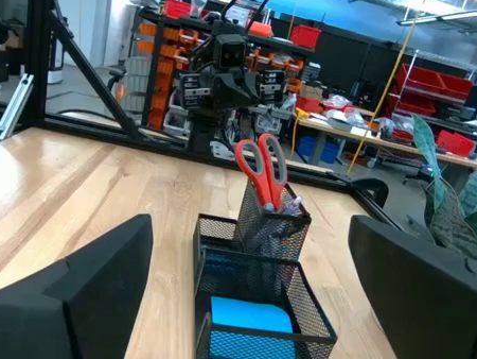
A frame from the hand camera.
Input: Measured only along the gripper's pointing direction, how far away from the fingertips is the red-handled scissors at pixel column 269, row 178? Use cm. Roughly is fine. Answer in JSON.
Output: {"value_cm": 27}
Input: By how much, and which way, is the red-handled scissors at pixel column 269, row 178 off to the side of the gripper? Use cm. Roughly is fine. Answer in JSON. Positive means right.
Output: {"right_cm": 5}
